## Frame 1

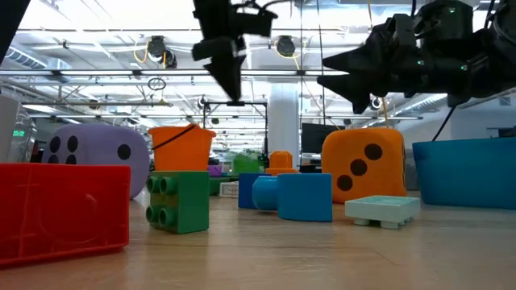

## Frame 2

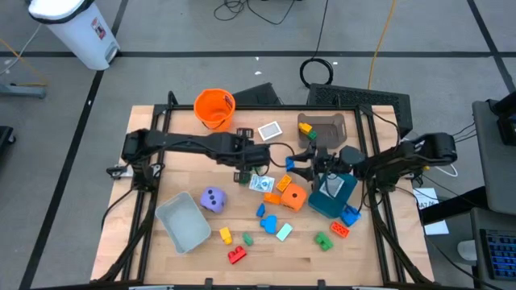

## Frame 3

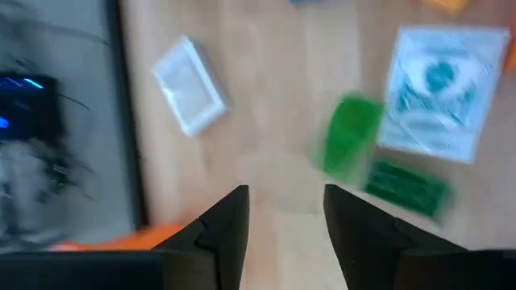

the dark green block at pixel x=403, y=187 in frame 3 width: 3.0 cm
